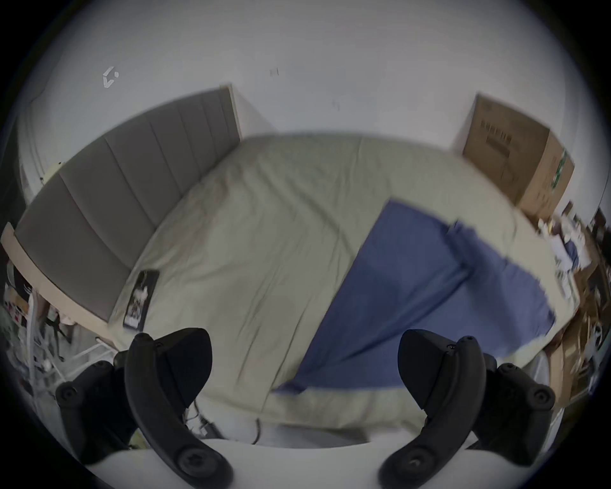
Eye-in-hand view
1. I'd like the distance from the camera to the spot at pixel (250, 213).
The camera is 43.9 cm from the spot at pixel (250, 213).
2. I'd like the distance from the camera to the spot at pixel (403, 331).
The camera is 23.4 cm from the spot at pixel (403, 331).
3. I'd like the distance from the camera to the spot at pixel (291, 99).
The camera is 79.4 cm from the spot at pixel (291, 99).
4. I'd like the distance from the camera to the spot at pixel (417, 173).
The camera is 55.7 cm from the spot at pixel (417, 173).
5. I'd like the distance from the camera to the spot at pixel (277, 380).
The camera is 20.3 cm from the spot at pixel (277, 380).
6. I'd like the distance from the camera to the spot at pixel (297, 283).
The camera is 30.6 cm from the spot at pixel (297, 283).
